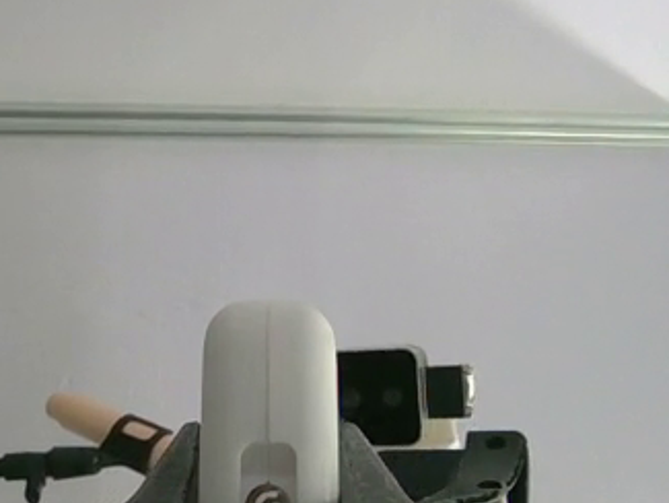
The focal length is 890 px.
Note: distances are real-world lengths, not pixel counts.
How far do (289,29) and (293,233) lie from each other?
22.4 centimetres

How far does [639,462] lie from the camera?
0.97m

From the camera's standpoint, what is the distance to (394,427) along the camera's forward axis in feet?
1.22

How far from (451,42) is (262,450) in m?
0.89

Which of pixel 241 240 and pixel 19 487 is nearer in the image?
pixel 19 487

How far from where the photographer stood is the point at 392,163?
3.477ft

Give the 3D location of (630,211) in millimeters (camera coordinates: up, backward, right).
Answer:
(46, -1091, 353)

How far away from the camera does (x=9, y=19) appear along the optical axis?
0.85 m

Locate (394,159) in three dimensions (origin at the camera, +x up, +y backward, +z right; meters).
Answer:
(0.106, -1.063, 0.068)

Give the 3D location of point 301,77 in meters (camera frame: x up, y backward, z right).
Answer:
(0.188, -0.987, -0.038)

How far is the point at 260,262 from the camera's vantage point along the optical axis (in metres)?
0.99

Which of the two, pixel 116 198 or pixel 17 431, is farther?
pixel 116 198

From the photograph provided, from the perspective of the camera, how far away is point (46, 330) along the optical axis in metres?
0.91

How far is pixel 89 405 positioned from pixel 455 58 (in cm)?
53.7

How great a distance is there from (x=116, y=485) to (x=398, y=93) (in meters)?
0.53

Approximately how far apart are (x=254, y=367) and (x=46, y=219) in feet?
2.95

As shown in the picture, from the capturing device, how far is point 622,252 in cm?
106.7

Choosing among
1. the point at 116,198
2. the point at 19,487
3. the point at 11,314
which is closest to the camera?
the point at 19,487

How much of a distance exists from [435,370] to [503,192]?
716mm

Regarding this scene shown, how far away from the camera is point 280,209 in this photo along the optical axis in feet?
3.33

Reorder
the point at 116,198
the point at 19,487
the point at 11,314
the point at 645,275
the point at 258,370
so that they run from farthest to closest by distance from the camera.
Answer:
the point at 645,275 → the point at 116,198 → the point at 11,314 → the point at 19,487 → the point at 258,370

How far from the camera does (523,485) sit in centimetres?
32.1

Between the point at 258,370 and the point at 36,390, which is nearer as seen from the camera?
the point at 258,370
